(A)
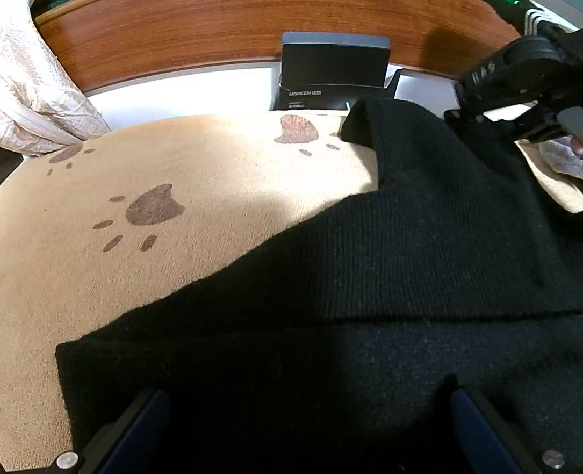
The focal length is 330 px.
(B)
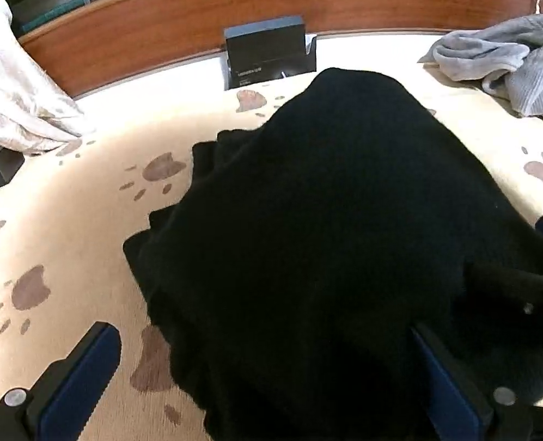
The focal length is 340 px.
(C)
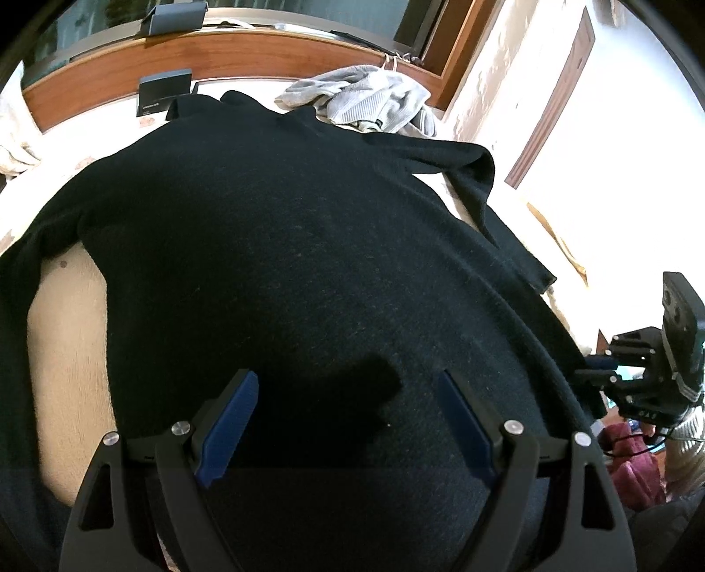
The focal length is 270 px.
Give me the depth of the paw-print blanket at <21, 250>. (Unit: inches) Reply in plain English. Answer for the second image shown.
The range from the camera to the paw-print blanket at <21, 250> is 9 inches.
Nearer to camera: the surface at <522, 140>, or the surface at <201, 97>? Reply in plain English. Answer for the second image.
The surface at <522, 140> and the surface at <201, 97> differ in depth, and the closer of them is the surface at <522, 140>.
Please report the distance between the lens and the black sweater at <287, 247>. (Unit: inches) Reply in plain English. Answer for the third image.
The black sweater at <287, 247> sits 7 inches from the camera.
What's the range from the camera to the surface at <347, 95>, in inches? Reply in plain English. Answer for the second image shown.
Measured from the camera, the surface at <347, 95> is 9 inches away.
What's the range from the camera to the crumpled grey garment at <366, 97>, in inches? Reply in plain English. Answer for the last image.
The range from the camera to the crumpled grey garment at <366, 97> is 15 inches.
